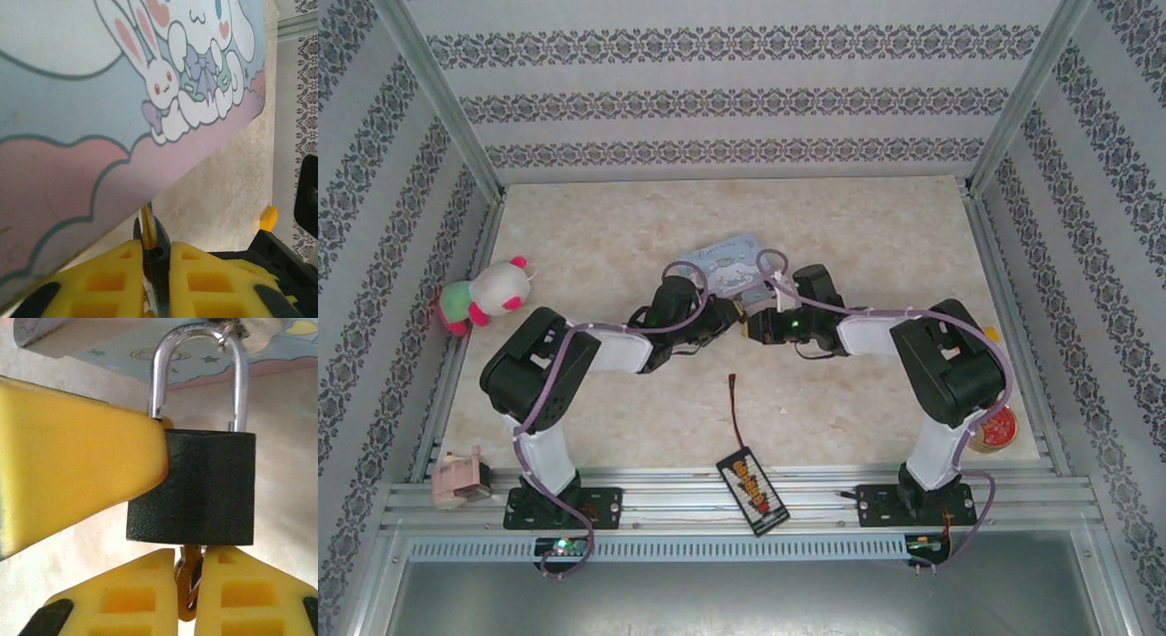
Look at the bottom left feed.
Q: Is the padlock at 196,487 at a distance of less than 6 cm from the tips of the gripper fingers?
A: yes
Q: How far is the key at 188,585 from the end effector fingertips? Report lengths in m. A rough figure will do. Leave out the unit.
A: 0.02
